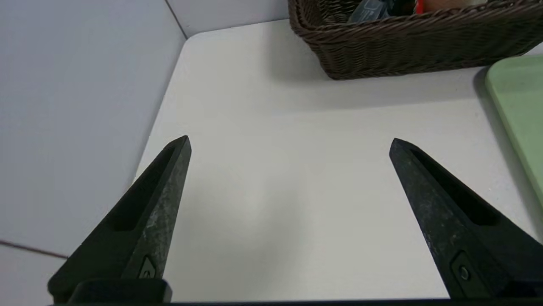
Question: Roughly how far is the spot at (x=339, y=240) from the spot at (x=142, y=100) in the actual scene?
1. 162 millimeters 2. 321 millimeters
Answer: 2

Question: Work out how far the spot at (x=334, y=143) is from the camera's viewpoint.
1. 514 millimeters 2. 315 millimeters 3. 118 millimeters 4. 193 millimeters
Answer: 2

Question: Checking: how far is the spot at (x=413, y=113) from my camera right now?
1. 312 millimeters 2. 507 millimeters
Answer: 1

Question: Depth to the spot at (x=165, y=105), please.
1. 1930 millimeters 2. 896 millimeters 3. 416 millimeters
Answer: 3

